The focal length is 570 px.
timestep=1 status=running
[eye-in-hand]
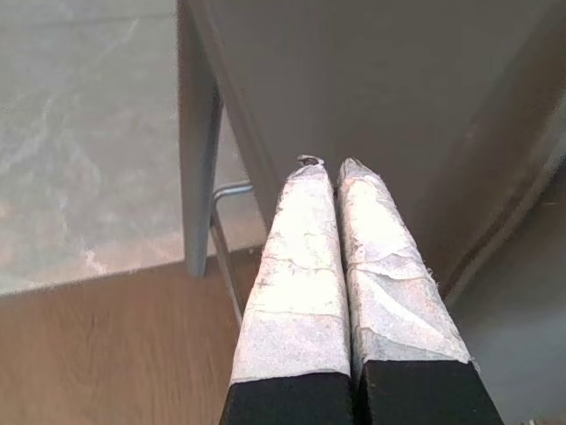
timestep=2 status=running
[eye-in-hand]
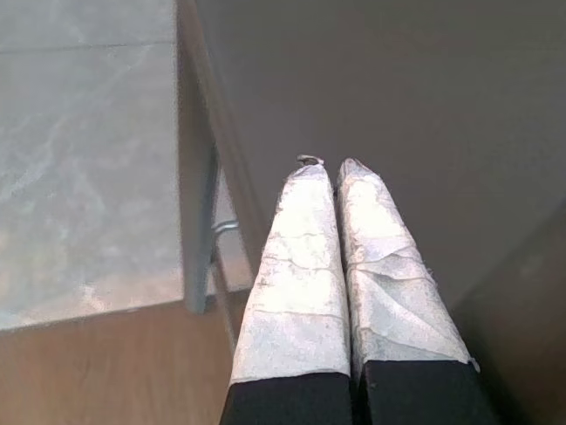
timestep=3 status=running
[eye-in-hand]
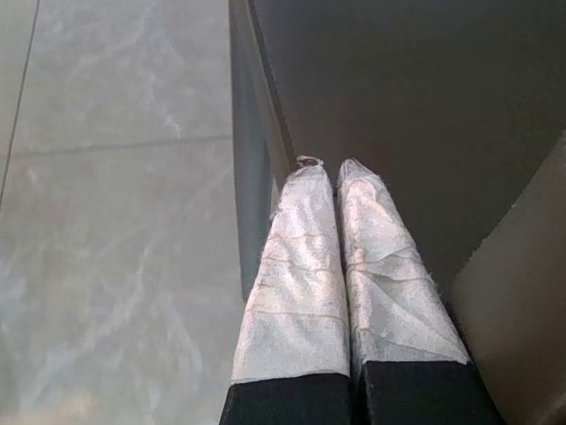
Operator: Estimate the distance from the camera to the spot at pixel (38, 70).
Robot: The scene depth at the spot at pixel (38, 70) is 44.1 in.
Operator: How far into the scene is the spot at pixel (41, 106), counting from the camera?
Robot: The spot at pixel (41, 106) is at a depth of 41.7 in.
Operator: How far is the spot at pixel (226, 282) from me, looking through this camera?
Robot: In this image, the depth of the spot at pixel (226, 282) is roughly 33.4 in.
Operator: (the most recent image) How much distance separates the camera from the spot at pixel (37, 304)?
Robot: The estimated depth of the spot at pixel (37, 304) from the camera is 32.4 in.
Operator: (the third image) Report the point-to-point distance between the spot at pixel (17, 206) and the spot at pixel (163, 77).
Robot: The distance of the spot at pixel (17, 206) from the spot at pixel (163, 77) is about 14.8 in.
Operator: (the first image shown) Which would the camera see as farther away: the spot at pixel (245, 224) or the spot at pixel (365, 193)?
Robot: Between the spot at pixel (245, 224) and the spot at pixel (365, 193), the object deeper in the scene is the spot at pixel (245, 224).
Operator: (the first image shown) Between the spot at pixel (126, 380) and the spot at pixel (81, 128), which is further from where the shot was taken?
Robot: Of the spot at pixel (81, 128) and the spot at pixel (126, 380), the camera is farther from the spot at pixel (81, 128).
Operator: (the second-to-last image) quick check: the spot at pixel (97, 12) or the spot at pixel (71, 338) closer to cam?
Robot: From the camera's viewpoint, the closer of the spot at pixel (97, 12) and the spot at pixel (71, 338) is the spot at pixel (71, 338).
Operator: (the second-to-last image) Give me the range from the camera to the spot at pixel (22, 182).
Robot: The spot at pixel (22, 182) appears at a camera distance of 37.0 in.
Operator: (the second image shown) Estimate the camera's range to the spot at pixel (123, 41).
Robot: The camera's distance to the spot at pixel (123, 41) comes out to 46.5 in.
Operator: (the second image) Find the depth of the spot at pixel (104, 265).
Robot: The scene depth at the spot at pixel (104, 265) is 34.1 in.
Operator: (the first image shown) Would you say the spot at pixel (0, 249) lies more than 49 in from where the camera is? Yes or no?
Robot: no
